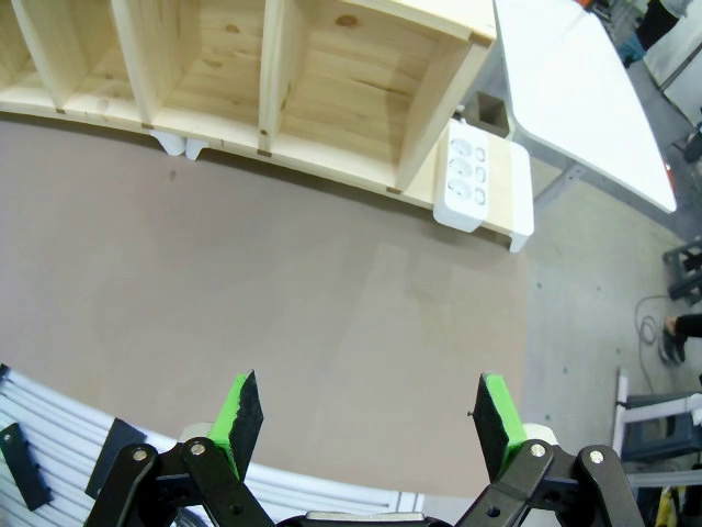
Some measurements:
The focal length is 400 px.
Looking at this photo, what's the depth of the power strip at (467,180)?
55.3 centimeters.

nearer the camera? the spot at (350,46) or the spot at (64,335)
The spot at (64,335).

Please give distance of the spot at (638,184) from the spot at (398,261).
77.5 centimeters.

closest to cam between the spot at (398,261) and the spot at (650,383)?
The spot at (398,261).

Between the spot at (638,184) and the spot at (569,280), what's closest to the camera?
The spot at (638,184).

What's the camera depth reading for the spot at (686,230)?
233.4 centimeters.

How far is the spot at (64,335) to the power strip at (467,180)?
61.2 centimeters.

